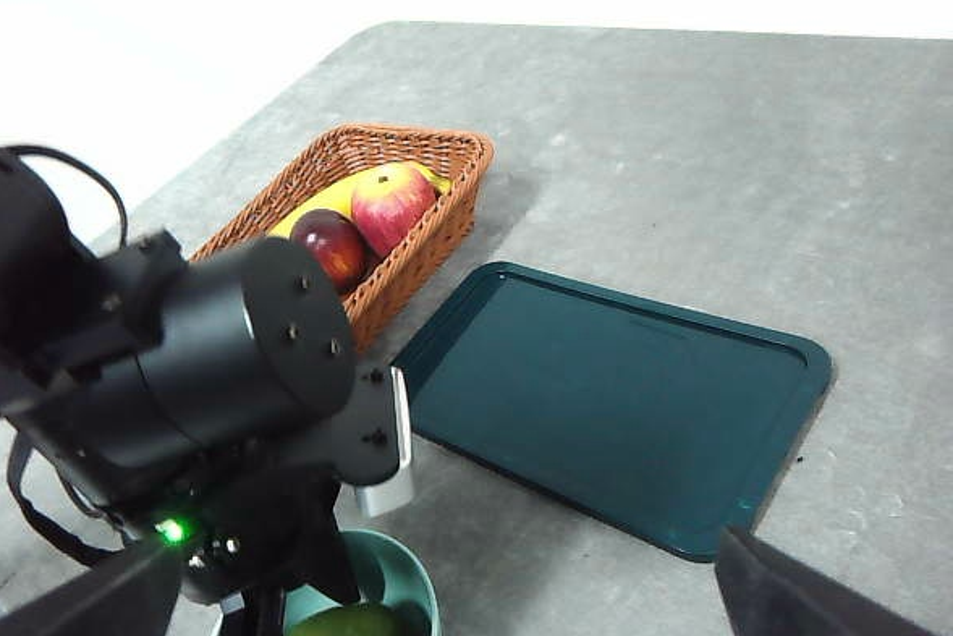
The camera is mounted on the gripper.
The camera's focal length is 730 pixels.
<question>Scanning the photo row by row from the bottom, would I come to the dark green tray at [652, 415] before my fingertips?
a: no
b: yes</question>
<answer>a</answer>
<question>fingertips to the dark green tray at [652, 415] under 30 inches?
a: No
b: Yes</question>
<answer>b</answer>
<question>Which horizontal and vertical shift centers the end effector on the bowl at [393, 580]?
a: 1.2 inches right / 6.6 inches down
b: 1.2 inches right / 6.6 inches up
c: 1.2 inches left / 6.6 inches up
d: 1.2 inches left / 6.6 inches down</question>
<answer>d</answer>
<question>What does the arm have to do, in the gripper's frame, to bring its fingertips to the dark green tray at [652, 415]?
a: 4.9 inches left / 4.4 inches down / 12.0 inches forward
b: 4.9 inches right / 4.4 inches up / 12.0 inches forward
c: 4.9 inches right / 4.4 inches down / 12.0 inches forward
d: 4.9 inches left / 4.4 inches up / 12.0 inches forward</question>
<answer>c</answer>
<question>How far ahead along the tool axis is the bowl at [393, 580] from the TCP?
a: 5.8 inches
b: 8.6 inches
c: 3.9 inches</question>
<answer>b</answer>
